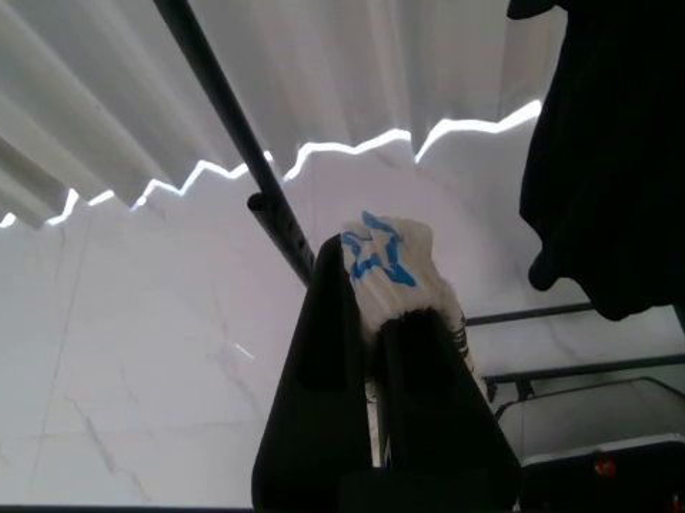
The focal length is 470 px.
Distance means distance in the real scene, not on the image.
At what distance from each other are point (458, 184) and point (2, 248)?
1468 millimetres

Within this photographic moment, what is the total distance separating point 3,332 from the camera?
1338mm

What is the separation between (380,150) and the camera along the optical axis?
136.8 cm

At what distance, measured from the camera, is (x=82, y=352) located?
1263 mm

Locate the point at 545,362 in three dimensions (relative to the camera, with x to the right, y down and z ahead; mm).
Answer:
(453, 238, 1060)

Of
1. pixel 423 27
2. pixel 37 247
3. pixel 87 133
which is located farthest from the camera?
pixel 37 247

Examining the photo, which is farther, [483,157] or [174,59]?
[483,157]

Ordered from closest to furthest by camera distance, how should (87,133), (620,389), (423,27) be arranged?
(620,389), (423,27), (87,133)

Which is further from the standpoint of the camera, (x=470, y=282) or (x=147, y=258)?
(x=147, y=258)

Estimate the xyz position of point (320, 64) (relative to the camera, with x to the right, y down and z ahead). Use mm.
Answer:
(-54, -461, 1114)

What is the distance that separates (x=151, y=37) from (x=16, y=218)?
925mm

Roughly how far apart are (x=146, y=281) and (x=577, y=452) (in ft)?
3.719

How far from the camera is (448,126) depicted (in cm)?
132.2

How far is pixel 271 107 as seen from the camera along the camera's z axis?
122.1 centimetres

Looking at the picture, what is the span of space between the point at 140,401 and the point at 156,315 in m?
0.233

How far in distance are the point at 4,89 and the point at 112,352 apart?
723mm

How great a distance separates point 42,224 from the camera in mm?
1487

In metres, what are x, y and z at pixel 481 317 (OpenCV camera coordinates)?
(0.330, 0.145, 1.127)

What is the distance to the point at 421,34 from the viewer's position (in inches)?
41.57

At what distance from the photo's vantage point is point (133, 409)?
1168 millimetres

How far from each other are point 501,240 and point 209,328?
79.8 centimetres

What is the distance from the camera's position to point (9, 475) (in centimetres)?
115.1

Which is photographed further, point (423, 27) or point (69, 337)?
point (69, 337)
